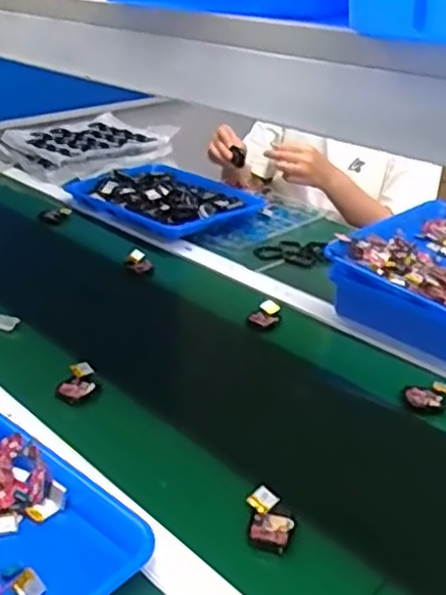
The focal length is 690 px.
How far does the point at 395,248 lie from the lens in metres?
0.91

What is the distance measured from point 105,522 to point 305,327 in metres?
0.42

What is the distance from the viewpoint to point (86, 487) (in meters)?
0.59

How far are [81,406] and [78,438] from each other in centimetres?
6.3

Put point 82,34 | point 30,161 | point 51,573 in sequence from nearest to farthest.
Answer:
point 82,34
point 51,573
point 30,161

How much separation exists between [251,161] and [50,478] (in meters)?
0.92

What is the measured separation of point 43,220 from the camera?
1147 mm

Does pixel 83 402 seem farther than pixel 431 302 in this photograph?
No

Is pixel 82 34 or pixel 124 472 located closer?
pixel 82 34

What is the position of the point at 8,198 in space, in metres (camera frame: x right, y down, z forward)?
(-0.458, -0.210, 1.435)

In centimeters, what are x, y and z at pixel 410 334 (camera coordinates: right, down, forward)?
(22.4, 4.3, 83.6)

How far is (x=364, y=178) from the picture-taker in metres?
1.29

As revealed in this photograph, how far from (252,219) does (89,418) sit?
1.837 feet

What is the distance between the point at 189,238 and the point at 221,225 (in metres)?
0.07

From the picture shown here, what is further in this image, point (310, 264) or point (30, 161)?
point (30, 161)

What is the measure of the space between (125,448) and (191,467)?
66 mm

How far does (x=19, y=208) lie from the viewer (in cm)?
144.9

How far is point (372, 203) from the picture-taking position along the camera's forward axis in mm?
1288

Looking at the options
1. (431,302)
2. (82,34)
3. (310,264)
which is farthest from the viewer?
(310,264)

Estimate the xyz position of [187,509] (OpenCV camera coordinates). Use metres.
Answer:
(-0.031, 0.181, 0.608)

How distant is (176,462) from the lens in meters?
0.66

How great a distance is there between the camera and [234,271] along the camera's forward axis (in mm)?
1006

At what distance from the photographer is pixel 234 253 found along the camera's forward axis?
3.618ft
